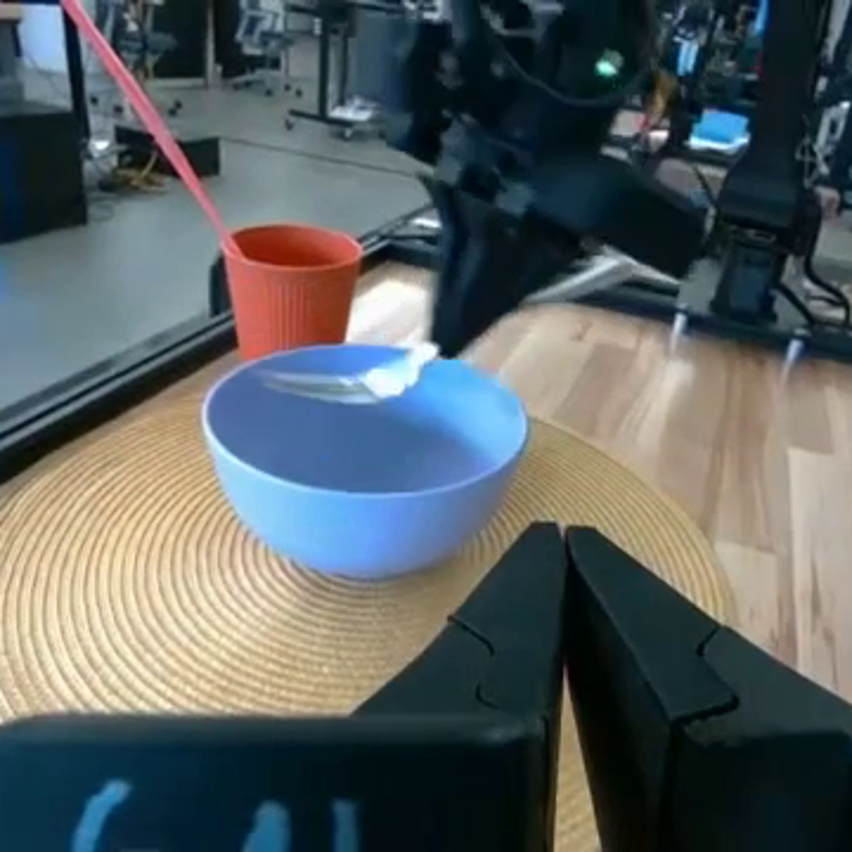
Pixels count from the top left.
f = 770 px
> Which of the orange cup located at (292,289) or the blue bowl located at (368,462) is nearest the gripper's fingertips?
A. the orange cup
B. the blue bowl
B
> Does the end effector need a leftward or rightward shift to align with the silver fork located at (353,386)?
A. left
B. right
A
